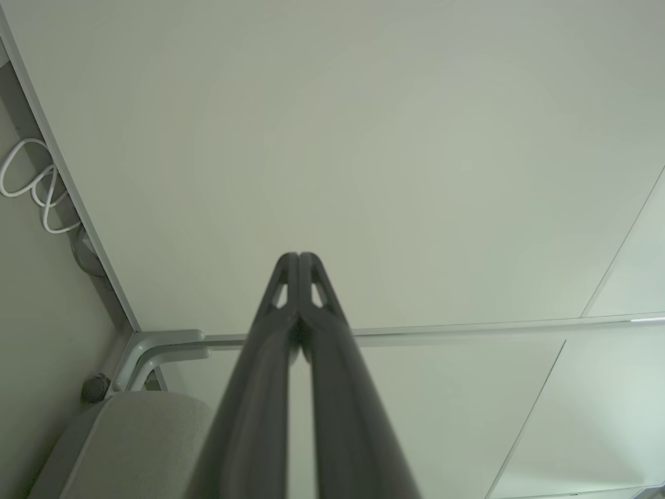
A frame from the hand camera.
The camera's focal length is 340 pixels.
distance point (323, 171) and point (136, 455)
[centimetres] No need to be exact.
60

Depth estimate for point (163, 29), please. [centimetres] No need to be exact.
48

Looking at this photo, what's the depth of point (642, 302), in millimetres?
901

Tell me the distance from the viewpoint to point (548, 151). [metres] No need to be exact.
0.65

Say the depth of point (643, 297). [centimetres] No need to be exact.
89

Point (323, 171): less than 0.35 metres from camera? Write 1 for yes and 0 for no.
0

